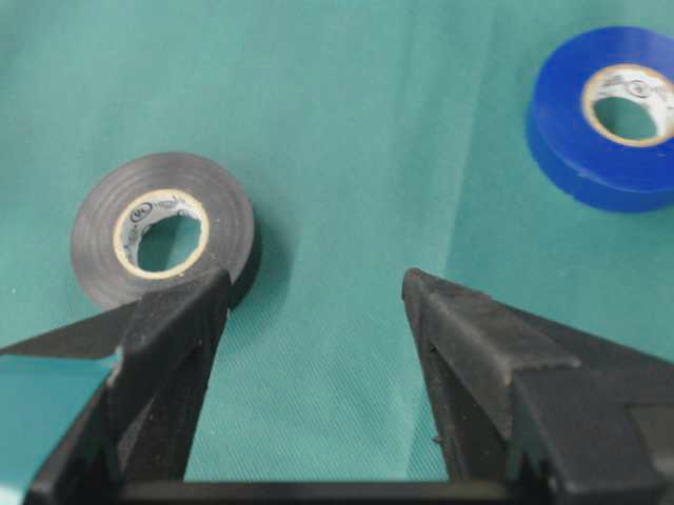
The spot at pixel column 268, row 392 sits 25.0 cm from the camera.
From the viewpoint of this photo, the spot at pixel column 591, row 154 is 25.5 cm away.
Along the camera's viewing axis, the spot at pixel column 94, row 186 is 26.5 cm out.
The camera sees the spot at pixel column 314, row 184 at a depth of 28.0 cm.
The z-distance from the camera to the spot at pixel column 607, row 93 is 27.8 cm.
